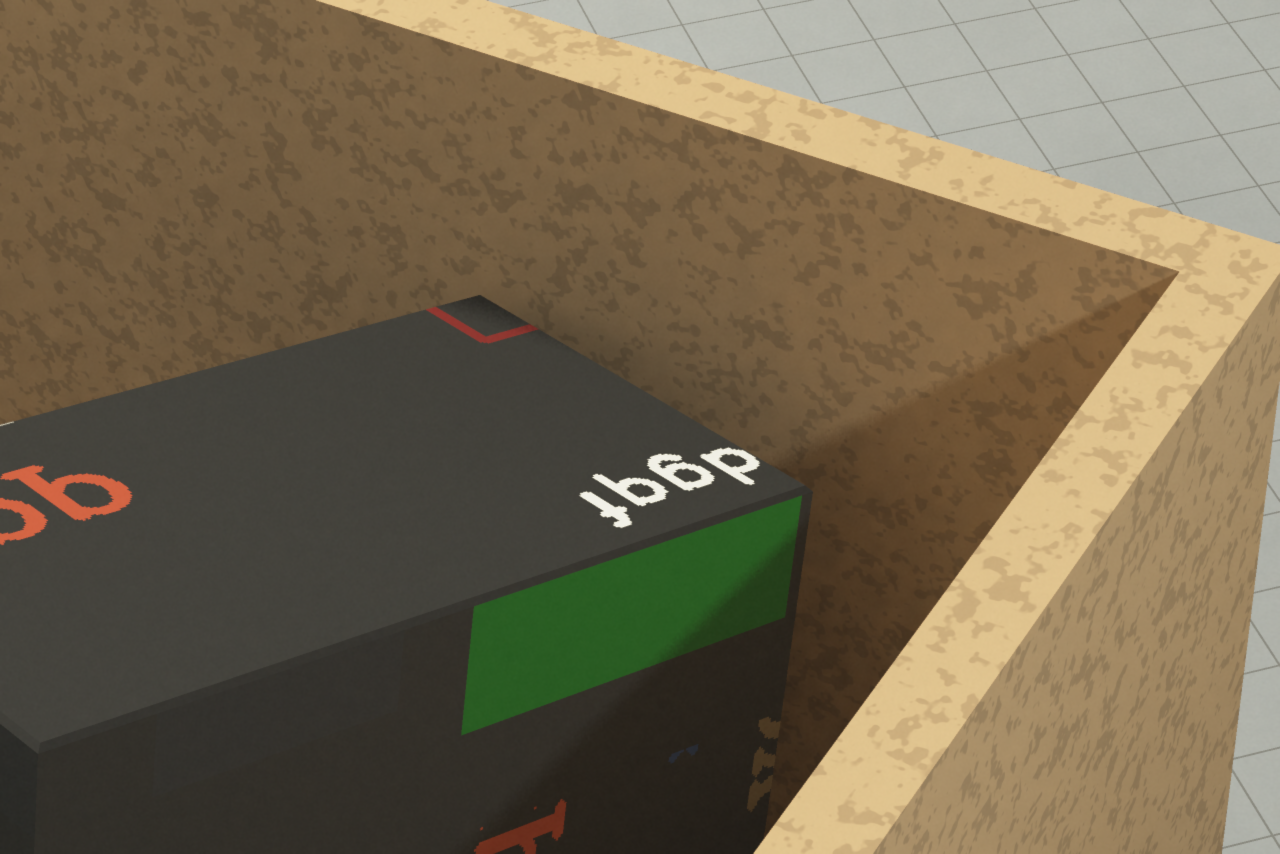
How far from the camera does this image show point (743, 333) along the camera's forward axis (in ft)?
1.740

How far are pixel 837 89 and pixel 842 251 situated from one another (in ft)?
0.994

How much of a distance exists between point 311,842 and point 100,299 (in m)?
0.157

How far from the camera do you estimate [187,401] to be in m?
0.507

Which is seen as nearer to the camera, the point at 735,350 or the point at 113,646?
the point at 113,646

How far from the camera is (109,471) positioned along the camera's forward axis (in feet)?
1.597

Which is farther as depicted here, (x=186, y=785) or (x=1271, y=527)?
(x=1271, y=527)

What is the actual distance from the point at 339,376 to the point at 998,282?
0.295 feet

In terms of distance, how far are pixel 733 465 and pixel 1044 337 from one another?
4.4 cm

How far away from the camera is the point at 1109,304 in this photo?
494 mm

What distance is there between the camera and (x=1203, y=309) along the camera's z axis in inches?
18.85

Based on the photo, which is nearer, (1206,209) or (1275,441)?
(1275,441)

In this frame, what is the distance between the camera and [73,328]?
60.5cm

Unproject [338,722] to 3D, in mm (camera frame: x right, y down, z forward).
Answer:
(-36, 35, 459)

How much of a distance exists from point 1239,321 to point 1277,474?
0.794ft

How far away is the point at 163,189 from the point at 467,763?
133 millimetres

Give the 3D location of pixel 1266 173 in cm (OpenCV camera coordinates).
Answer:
(12.9, -5.2, 78.6)

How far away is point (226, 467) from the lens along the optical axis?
491 millimetres

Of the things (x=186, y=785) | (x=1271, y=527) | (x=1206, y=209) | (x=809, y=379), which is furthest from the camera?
(x=1206, y=209)

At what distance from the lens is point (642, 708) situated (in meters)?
0.498

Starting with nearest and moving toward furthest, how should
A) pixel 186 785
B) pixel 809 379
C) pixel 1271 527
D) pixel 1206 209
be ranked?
pixel 186 785, pixel 809 379, pixel 1271 527, pixel 1206 209

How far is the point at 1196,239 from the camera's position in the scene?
0.490 meters

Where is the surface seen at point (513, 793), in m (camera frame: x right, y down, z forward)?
(-0.016, 0.047, 0.487)
